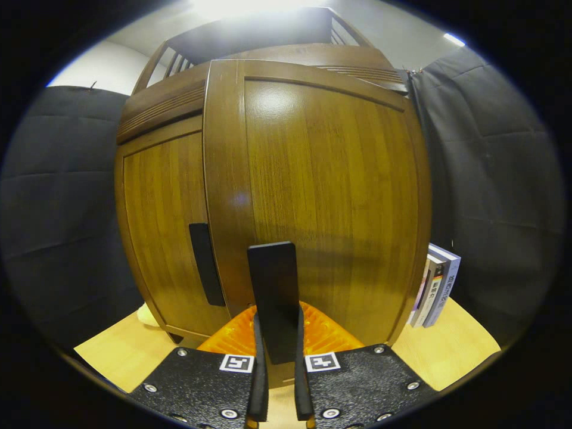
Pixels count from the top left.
Where along the depth axis is the spot at 399,162, counting from the camera?
Answer: 18.0 centimetres
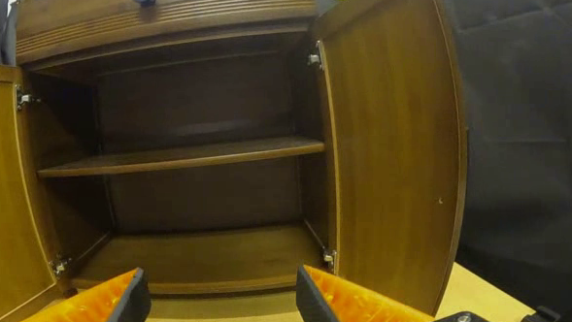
Where along the depth axis is the spot at 286,189, counting from the camera?
Answer: 87.7 centimetres
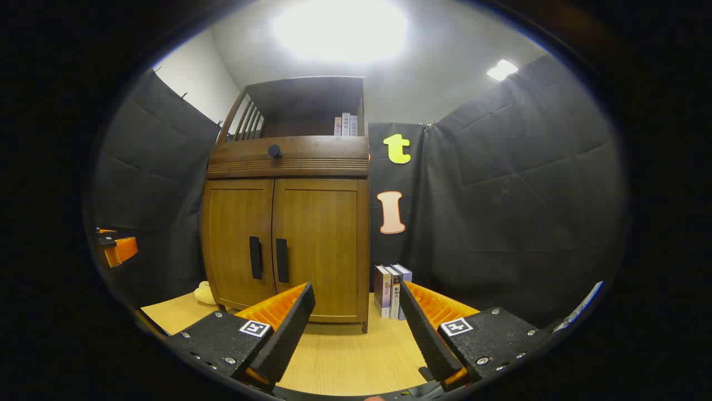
Where along the depth axis is the spot at 283,104, counting from the camera?
Answer: 73.1 centimetres
